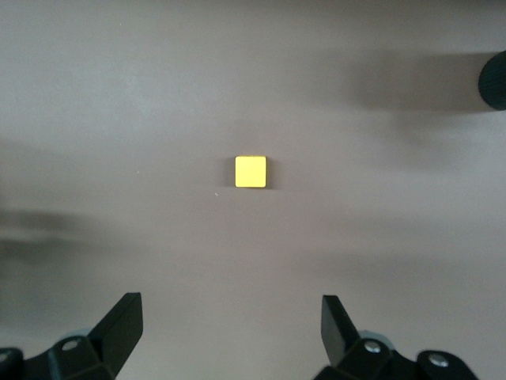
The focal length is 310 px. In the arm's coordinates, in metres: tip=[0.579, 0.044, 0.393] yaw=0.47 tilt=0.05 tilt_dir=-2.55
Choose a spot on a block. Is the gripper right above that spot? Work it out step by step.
Block: pixel (251, 171)
Where the gripper would land: (258, 197)
Error right in the picture ≈ -0.010 m
Error up in the picture ≈ 0.050 m
Picture right, in the arm's axes = (cos(yaw), sin(yaw)) = (cos(0.47), sin(0.47)) = (0.892, 0.453)
Picture up, in the arm's axes = (-sin(yaw), cos(yaw)) = (-0.453, 0.892)
Move = error right × picture right + error up × picture up = -0.010 × (0.892, 0.453) + 0.050 × (-0.453, 0.892) = (-0.032, 0.040) m
Target = tip + move = (0.579, 0.044) + (-0.032, 0.040) = (0.547, 0.084) m
Length of the move = √((-0.032)² + 0.040²) = 0.051 m
Lined up (within 0.02 m)? 0.051 ≥ 0.02, so no
